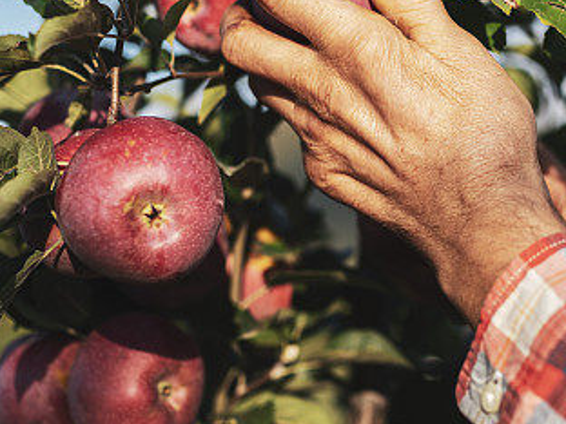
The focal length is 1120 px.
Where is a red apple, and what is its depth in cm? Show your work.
Position in the image: (140, 202)
Edge pixels: (69, 249), (211, 154)
Span in the image = √((211 - 69)² + (249 - 154)²) = 171 px
Real span ≈ 7.8 cm
Distance from the camera = focal length × real span / span in the image = 1120 × 7.8 / 171 = 51.1 cm
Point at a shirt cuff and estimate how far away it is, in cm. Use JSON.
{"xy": [543, 321], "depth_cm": 47.7}
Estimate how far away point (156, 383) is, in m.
0.587
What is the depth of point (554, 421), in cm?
46.1
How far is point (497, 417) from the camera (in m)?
0.484
